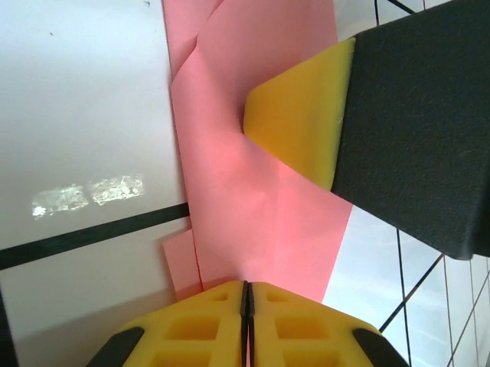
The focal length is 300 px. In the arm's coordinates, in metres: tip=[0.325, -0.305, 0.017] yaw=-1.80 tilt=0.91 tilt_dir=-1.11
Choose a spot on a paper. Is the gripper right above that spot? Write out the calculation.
Paper: pixel (266, 225)
Spot straight below the gripper: (231, 290)
Error right in the picture ≈ 0.016 m
Error up in the picture ≈ 0.020 m
Picture right, in the arm's axes = (cos(yaw), sin(yaw)) = (cos(-1.80), sin(-1.80)) = (-0.227, -0.974)
Picture up, in the arm's axes = (-sin(yaw), cos(yaw)) = (0.974, -0.227)
Move = error right * picture right + error up * picture up = 0.016 * (-0.227, -0.974) + 0.020 * (0.974, -0.227) = (0.016, -0.020) m
New position = tip + move = (0.325, -0.305) + (0.016, -0.020) = (0.341, -0.325) m
Distance to move = sqrt(0.016^2 + (-0.020)^2) = 0.026 m
Lined up (within 0.02 m)? 0.026 >= 0.02, so no
